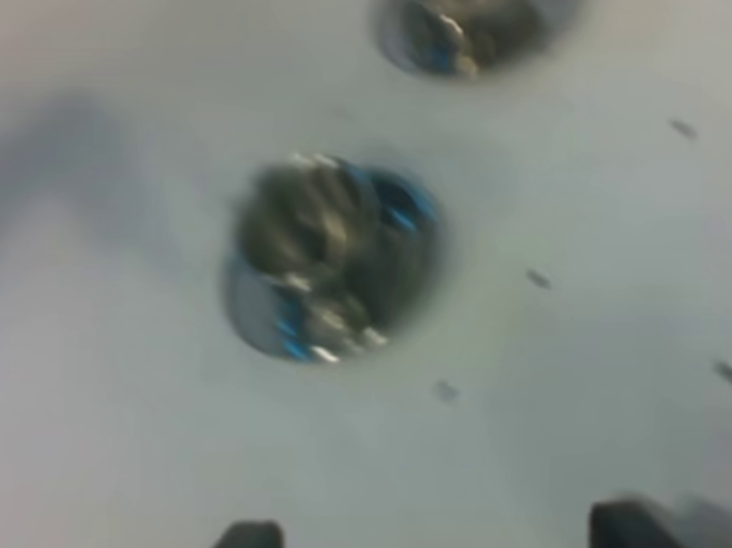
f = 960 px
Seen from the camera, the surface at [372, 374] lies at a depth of 366 mm.
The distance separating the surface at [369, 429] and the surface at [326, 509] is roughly 32 mm.
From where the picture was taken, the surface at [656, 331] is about 338 mm away.
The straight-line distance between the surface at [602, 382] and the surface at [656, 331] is 27 mm.
